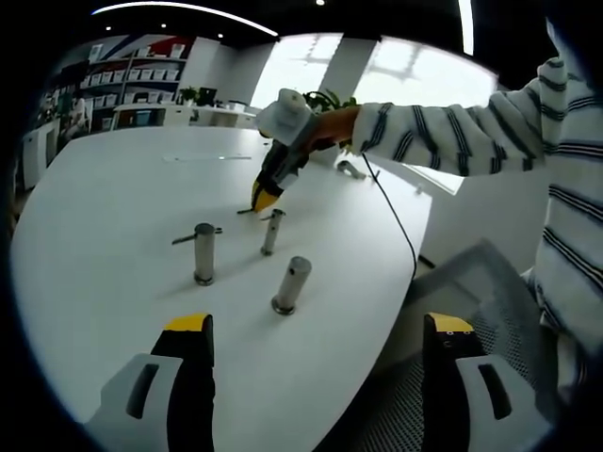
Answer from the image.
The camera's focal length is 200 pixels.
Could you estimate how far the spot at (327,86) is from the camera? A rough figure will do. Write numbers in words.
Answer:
Two hundred forty-four centimetres.
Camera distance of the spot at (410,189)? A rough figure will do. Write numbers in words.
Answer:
One hundred thirty-seven centimetres.
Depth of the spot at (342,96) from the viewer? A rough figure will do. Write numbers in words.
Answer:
Two hundred thirty-seven centimetres.
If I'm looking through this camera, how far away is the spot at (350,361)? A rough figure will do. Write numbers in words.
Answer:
Seventeen centimetres.
